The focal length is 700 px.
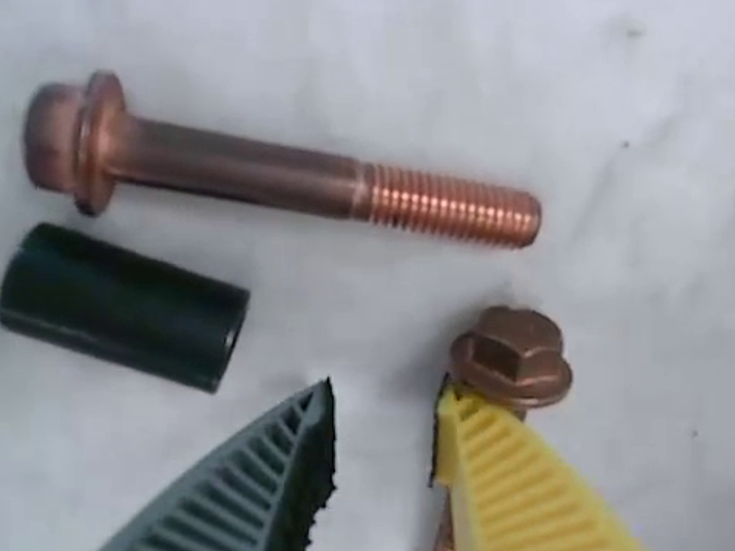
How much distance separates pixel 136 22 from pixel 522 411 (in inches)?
3.52

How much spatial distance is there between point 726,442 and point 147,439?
0.372ft

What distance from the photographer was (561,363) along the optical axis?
0.367ft

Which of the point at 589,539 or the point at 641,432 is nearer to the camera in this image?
the point at 589,539

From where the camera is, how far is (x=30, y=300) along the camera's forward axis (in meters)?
0.112

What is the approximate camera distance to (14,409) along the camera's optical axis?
13.6cm

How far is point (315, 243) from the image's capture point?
4.86 inches

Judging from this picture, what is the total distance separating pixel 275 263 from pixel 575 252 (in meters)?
0.053

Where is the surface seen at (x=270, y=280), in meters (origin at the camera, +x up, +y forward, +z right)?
(-0.001, 0.126, -0.017)

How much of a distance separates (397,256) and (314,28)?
40mm

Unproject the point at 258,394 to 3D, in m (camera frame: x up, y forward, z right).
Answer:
(-0.023, 0.134, -0.021)

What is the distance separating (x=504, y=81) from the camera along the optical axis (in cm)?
11.3

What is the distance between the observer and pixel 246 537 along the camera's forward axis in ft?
0.301

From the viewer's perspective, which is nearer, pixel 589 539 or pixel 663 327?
pixel 589 539

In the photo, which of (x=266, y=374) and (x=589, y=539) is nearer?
(x=589, y=539)

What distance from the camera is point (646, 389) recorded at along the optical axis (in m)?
0.131

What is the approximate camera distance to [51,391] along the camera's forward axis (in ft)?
0.443

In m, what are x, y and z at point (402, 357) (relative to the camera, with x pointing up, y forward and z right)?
(-0.015, 0.130, 0.007)

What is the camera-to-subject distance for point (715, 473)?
0.448 ft

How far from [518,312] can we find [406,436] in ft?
0.112
